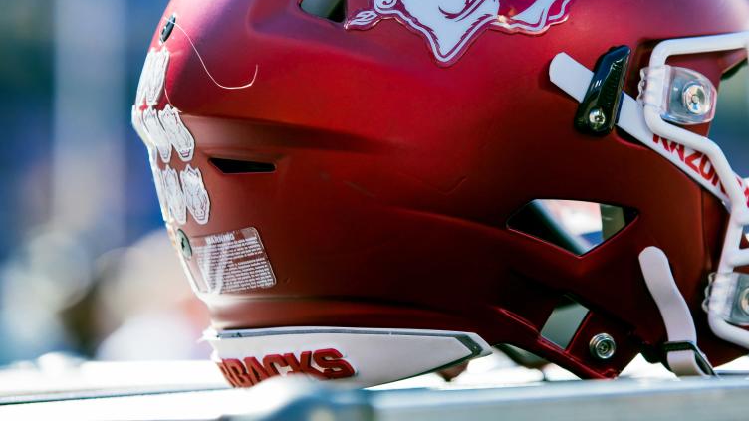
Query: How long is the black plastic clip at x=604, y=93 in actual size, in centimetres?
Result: About 4 cm.
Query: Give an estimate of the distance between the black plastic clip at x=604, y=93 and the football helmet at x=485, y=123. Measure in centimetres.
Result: About 6 cm.
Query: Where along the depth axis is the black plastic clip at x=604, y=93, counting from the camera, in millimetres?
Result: About 786 mm.
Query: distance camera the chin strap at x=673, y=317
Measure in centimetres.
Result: About 80 cm.
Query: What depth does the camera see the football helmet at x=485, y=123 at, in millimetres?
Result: About 775 mm.
